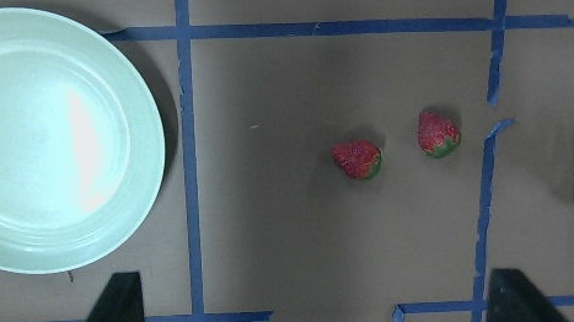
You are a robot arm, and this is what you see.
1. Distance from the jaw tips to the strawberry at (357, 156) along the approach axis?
Roughly 10.7 inches.
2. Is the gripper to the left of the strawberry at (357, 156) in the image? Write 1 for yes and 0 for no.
1
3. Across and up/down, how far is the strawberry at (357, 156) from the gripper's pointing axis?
Right by 1.8 inches / down by 1.0 inches.
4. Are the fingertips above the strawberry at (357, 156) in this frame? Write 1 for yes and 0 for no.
0.
